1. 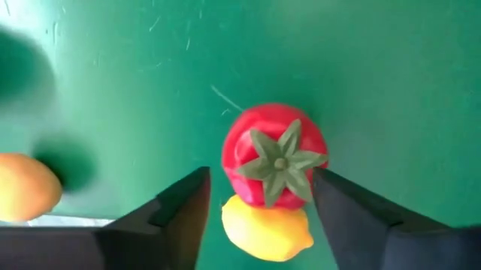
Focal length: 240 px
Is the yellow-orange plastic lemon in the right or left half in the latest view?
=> left
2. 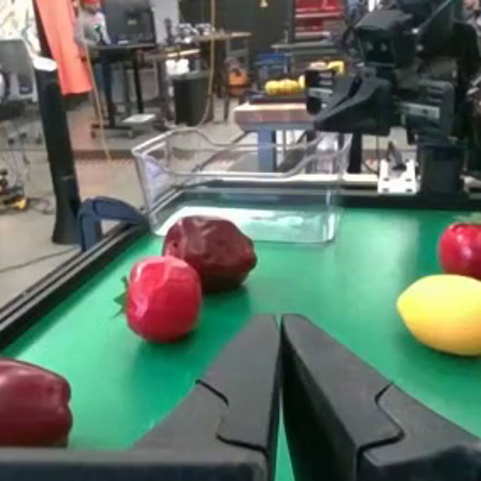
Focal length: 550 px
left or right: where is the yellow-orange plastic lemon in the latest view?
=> right
